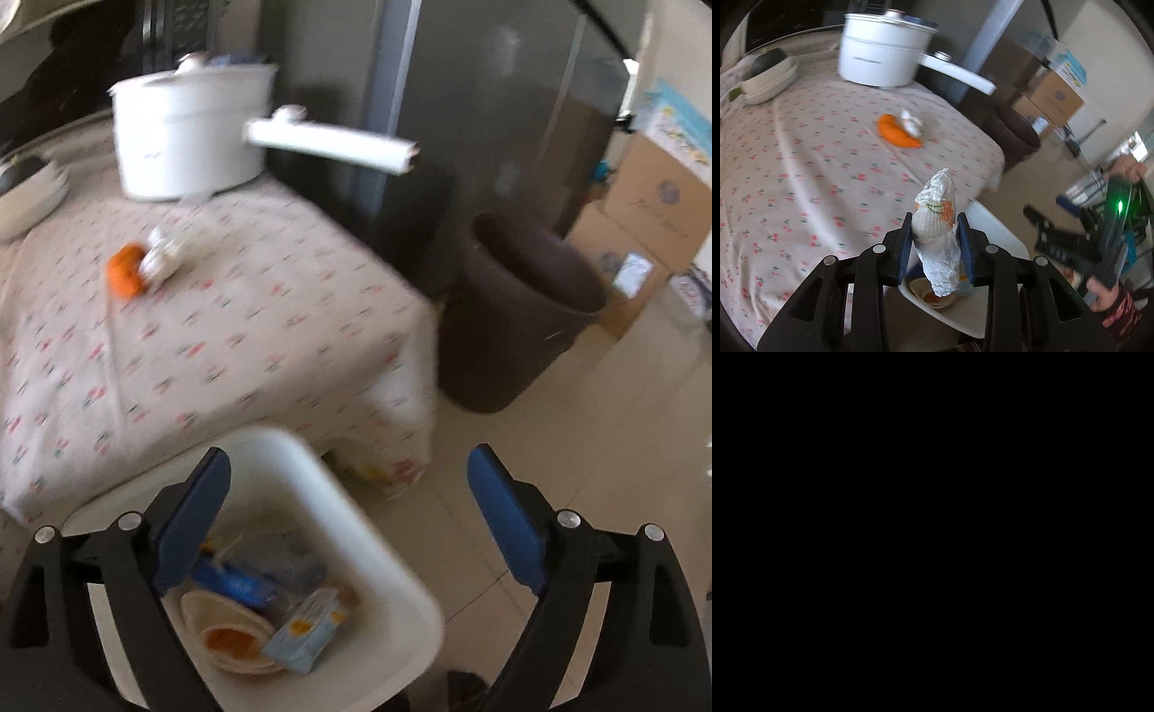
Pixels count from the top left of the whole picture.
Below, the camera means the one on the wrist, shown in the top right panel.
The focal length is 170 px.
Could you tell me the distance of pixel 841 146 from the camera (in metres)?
0.219

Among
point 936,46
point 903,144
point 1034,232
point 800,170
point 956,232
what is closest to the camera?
point 956,232

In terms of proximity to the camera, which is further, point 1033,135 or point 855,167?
point 1033,135

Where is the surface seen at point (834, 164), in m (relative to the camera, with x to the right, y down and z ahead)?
(-0.139, -0.017, 0.198)

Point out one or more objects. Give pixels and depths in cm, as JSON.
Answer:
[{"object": "white pot", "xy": [883, 51], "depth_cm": 26.0}, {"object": "cherry-print cloth", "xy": [801, 162], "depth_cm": 17.5}, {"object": "crumpled wrapper", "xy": [937, 224], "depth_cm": 10.1}]

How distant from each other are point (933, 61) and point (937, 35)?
0.223m

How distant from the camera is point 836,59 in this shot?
0.353 m

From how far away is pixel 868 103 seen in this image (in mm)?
301

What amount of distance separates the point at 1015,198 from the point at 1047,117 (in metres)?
0.660

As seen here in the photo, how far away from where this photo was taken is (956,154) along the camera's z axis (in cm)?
30.1

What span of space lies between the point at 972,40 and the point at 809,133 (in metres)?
0.492

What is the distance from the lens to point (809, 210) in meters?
0.154

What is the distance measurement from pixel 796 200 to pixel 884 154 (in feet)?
0.480

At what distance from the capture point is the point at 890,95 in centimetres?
34.2

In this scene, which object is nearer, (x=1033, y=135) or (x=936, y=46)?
(x=936, y=46)

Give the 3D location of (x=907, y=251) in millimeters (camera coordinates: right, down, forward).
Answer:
(-17, 43, 87)

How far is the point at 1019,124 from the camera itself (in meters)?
0.667

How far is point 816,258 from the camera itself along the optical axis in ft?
0.435
